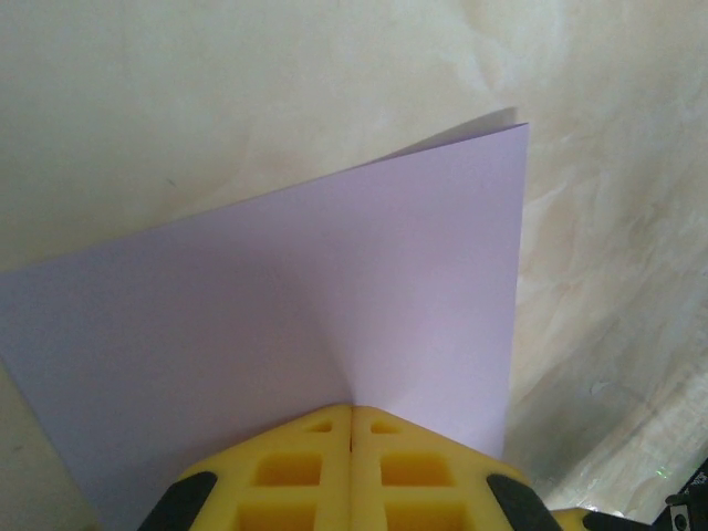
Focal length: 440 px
**Question:** Give me the range from the camera to point (565, 199). Answer in mm.
**Answer:** ~114mm

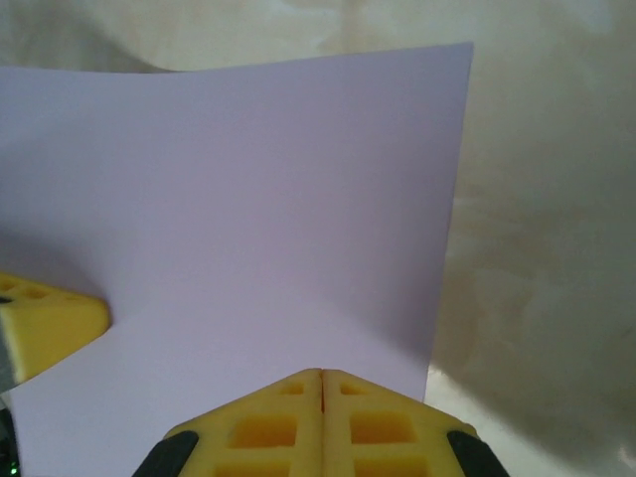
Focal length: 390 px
**Question:** Give me the range from the camera to point (177, 80). Answer in mm.
**Answer:** ~147mm

